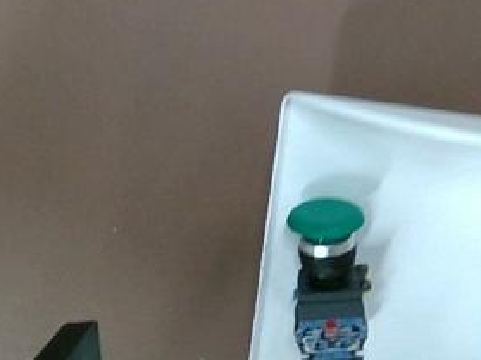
### Tell me the distance from the camera to the green cap.
About 32.3 centimeters from the camera.

### Does the green cap fit in 2 centimeters of space side to side? True or false?
false

